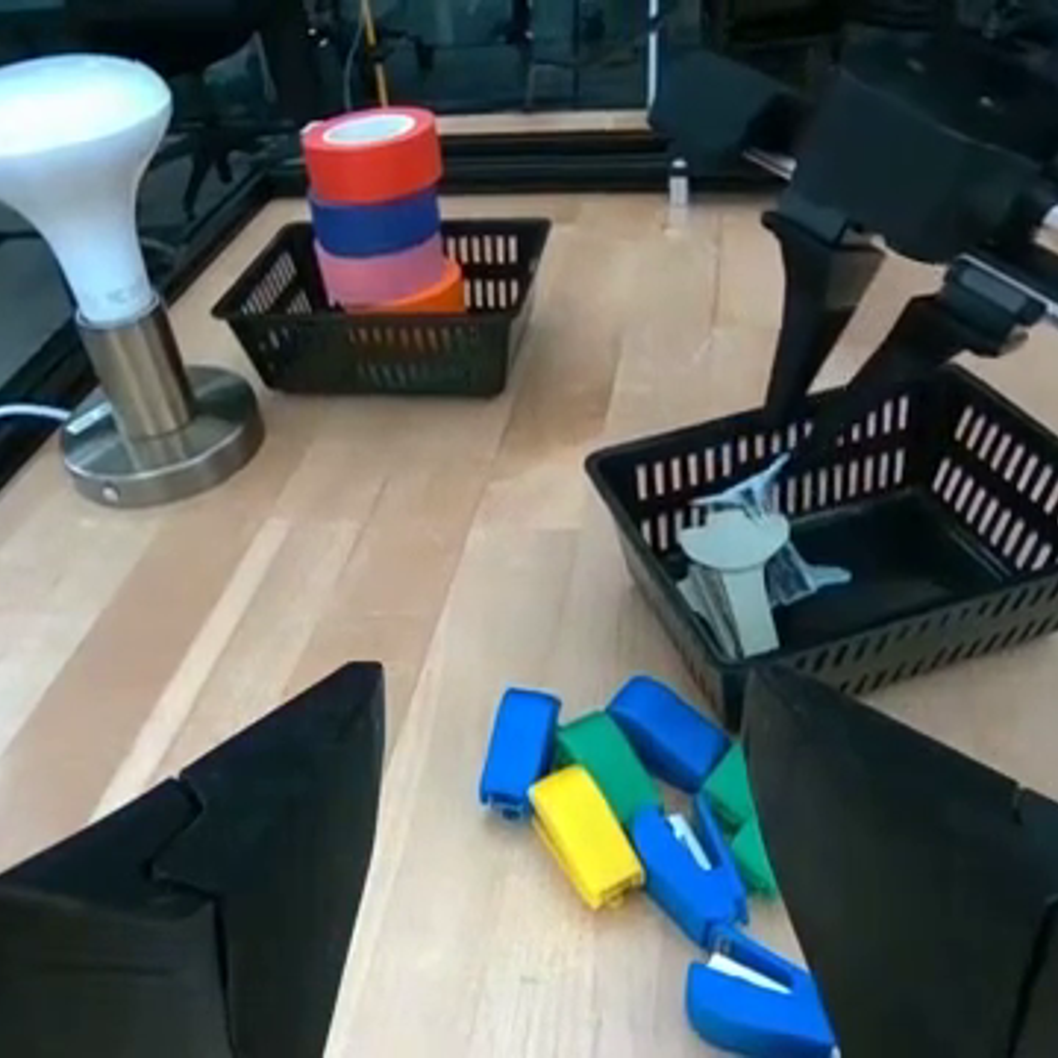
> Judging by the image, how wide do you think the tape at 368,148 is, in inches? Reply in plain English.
A grasp on the tape at 368,148 requires a jaw opening of about 2.4 inches.
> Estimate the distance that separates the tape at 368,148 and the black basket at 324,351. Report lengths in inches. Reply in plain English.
The segment joining the tape at 368,148 and the black basket at 324,351 has a length of 4.0 inches.
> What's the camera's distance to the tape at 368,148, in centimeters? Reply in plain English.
The tape at 368,148 sits 42.8 centimeters from the camera.
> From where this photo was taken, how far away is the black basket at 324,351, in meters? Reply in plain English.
From where the picture was taken, the black basket at 324,351 is about 0.484 meters away.
